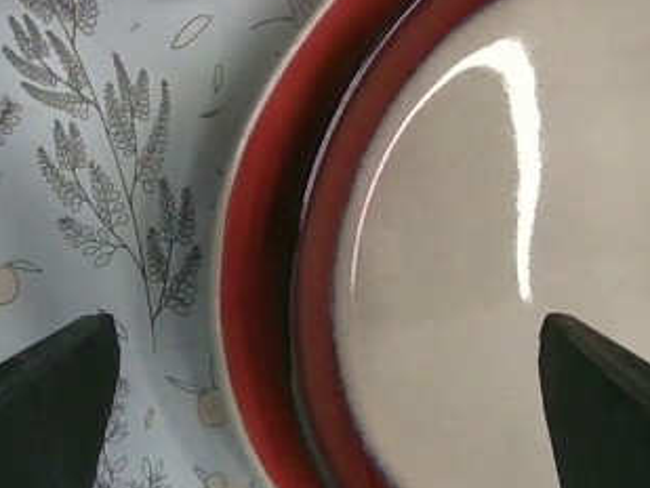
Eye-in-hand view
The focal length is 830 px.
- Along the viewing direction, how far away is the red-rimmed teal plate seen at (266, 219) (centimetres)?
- 20.0 centimetres
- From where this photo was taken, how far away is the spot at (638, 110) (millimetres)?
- 229 millimetres
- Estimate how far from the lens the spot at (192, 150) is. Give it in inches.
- 8.5 inches
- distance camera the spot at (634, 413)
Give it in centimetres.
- 10.1 centimetres
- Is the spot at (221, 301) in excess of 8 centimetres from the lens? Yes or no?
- Yes
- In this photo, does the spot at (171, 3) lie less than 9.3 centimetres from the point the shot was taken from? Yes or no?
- No
